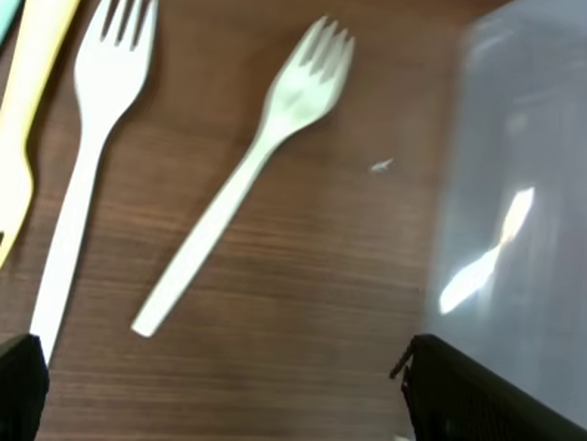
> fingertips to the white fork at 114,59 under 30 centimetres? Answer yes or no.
Yes
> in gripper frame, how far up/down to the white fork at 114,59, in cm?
You'd move 3.5 centimetres up.
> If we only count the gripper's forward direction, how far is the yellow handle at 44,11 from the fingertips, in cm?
13.0 centimetres.
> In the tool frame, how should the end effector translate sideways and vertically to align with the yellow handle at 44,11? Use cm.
It's 7.3 centimetres left and 5.2 centimetres up.
